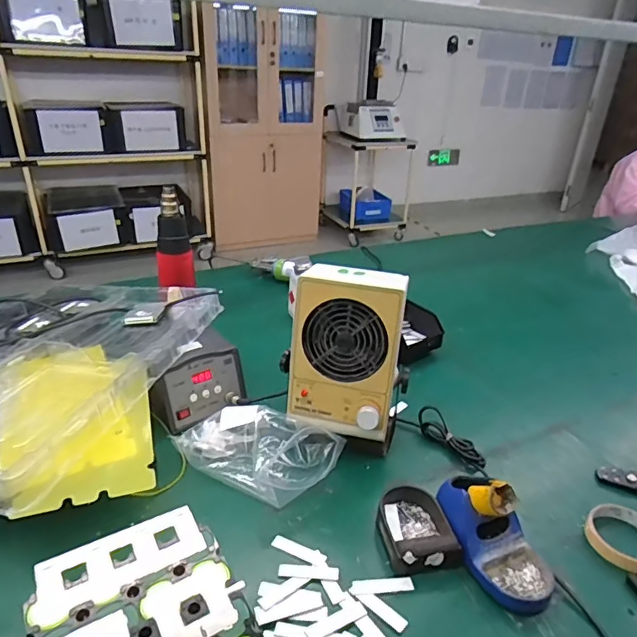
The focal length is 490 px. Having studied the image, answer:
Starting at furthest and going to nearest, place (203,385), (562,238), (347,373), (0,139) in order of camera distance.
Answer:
(0,139) → (562,238) → (203,385) → (347,373)

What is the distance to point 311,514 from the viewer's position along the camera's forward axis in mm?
594

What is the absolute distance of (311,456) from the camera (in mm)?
673

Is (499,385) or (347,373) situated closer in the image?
(347,373)

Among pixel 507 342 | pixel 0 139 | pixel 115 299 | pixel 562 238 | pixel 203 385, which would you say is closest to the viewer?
pixel 203 385

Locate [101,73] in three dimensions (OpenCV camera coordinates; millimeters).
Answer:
(-1085, -1222, 2441)

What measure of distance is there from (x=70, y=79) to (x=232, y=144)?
829 millimetres

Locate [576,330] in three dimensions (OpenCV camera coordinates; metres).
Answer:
(0.534, 0.026, 1.015)

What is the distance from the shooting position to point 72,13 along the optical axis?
6.999 ft

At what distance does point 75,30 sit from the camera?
218.5 cm

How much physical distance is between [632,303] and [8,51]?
8.491 ft

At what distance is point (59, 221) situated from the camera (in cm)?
245.2

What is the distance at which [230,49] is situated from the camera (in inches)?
101.17

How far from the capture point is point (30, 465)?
0.47m

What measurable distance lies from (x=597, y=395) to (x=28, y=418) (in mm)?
865

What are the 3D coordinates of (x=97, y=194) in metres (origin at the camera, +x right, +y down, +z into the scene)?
(-1.203, -0.673, 2.663)

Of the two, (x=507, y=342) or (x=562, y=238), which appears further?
(x=562, y=238)

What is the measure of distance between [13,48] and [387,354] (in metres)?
2.43

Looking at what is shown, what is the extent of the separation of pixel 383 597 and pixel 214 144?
2.55m

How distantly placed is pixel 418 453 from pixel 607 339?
0.53 m

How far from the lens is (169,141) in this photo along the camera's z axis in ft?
8.30

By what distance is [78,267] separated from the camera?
102.47 inches

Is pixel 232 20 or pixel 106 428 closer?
pixel 106 428
